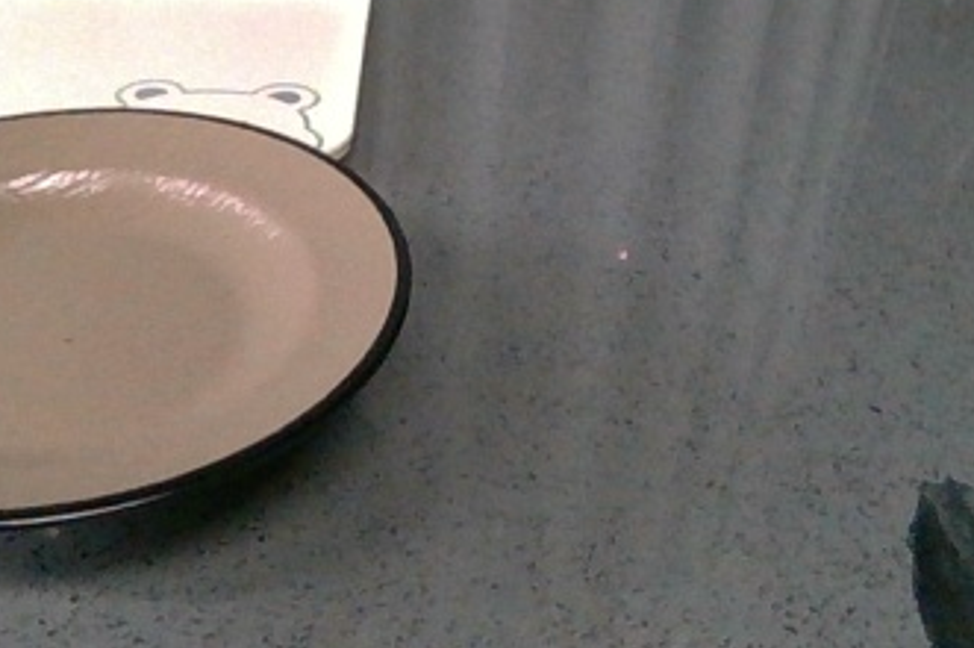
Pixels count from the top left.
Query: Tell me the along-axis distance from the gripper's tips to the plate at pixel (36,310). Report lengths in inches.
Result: 9.7 in
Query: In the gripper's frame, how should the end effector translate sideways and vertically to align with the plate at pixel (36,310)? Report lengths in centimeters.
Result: 10.1 cm to the left, 14.0 cm down
